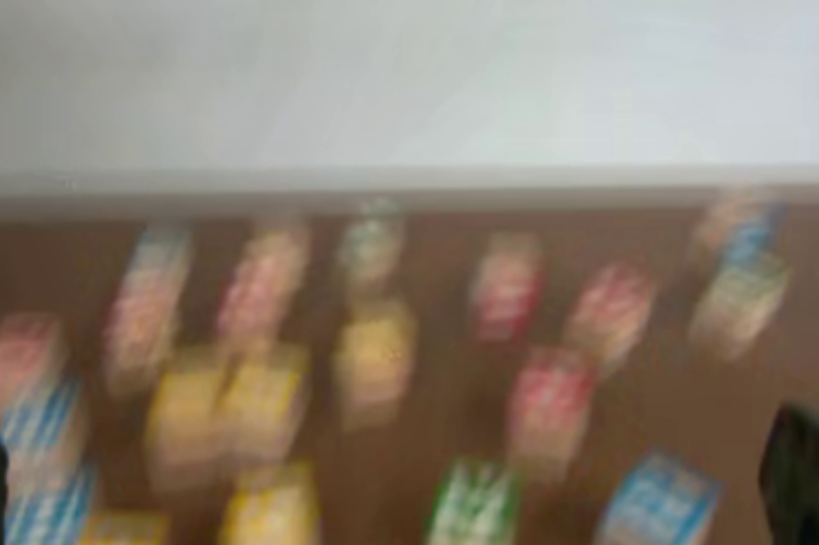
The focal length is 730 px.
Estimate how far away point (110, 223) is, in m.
0.588
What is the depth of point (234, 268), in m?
0.521
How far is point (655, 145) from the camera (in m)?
0.631
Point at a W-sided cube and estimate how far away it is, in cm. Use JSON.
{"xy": [477, 508], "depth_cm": 28.9}
